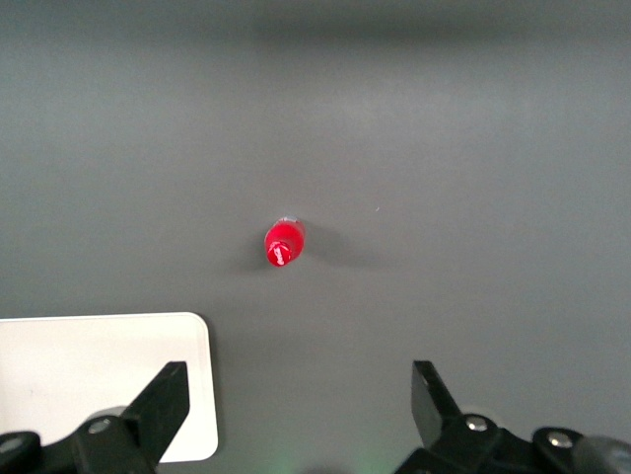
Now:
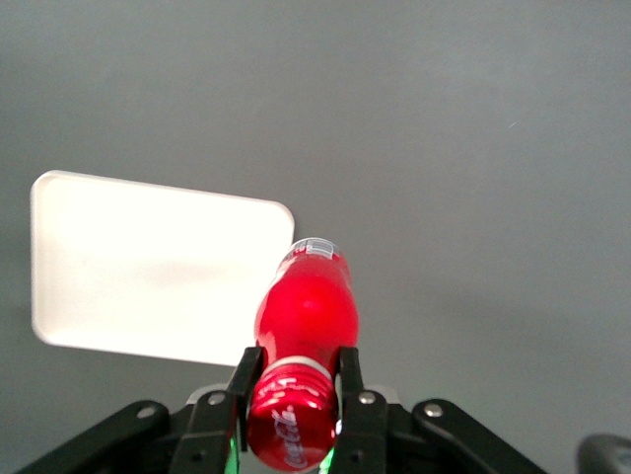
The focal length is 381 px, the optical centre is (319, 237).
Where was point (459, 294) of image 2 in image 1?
[363, 365]
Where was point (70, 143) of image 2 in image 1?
[1, 299]
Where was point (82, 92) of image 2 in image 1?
[5, 256]
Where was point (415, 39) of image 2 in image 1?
[269, 165]
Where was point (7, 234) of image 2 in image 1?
out of view
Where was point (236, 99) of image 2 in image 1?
[133, 239]
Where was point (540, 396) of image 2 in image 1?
hidden
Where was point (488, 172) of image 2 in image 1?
[358, 257]
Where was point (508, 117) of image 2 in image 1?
[362, 210]
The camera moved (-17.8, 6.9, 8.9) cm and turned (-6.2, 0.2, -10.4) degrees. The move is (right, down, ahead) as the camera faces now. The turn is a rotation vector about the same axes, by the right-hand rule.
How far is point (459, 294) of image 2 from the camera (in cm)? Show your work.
Same point in image 1: (363, 365)
Lens distortion: small
Corrected for the turn = (363, 365) rotated by (6.2, -0.2, 10.4) degrees = (341, 326)
Shift in x = 341 - 459 = -118 px
Pixels from centre = 341 - 319 = 22 px
Depth = (focal length * move right - pixels from centre * move ahead) / shift = (381 * (-17.8) - 22 * 8.9) / (-118) = (-6781.8 - 195.8) / (-118) = -6977.6 / (-118) = 59.1 cm
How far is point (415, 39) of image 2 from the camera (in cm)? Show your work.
Same point in image 1: (269, 165)
Lens distortion: small
Corrected for the turn = (269, 165) rotated by (6.2, -0.2, 10.4) degrees = (284, 113)
Shift in x = 284 - 415 = -131 px
Pixels from centre = 284 - 319 = -35 px
Depth = (focal length * move right - pixels from centre * move ahead) / shift = (381 * (-17.8) - (-35) * 8.9) / (-131) = (-6781.8 - (-311.5)) / (-131) = -6470.3 / (-131) = 49.4 cm
